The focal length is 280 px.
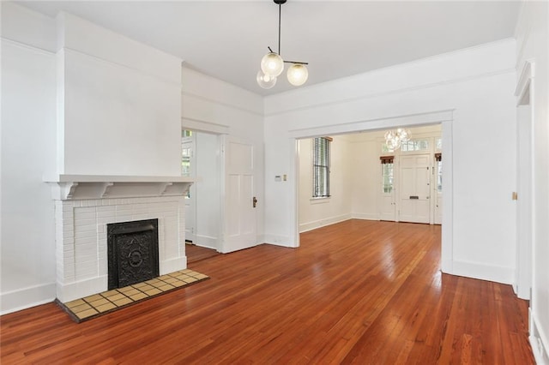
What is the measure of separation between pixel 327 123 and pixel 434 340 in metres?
3.82

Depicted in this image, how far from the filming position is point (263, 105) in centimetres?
615

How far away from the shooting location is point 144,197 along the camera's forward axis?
12.3ft

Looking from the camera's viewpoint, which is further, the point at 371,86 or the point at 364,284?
the point at 371,86

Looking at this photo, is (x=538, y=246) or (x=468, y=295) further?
(x=468, y=295)

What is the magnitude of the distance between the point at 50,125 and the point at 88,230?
4.18 ft

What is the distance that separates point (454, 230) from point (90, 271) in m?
4.85

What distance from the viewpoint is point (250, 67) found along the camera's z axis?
4.55 m

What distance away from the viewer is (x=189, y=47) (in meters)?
3.89

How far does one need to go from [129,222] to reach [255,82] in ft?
10.9

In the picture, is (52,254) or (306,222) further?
(306,222)

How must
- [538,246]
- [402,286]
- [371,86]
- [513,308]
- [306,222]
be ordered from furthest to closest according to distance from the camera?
1. [306,222]
2. [371,86]
3. [402,286]
4. [513,308]
5. [538,246]

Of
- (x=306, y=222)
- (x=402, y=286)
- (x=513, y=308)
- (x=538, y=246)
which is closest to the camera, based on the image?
(x=538, y=246)

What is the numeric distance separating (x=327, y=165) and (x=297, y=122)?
3399 mm

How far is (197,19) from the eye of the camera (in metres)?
3.24

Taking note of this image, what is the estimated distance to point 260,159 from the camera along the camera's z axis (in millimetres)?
6047

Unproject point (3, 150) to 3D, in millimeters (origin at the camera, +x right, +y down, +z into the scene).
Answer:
(-2800, -333, 2863)

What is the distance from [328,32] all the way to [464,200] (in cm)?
300

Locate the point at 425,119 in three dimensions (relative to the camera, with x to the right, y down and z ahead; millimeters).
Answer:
(2321, -966, 4242)

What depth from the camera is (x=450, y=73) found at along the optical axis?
4051mm

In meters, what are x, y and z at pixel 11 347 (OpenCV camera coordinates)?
(-2.16, 1.35, 2.27)

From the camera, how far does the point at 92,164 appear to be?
3285mm

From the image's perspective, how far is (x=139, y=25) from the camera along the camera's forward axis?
11.0 ft
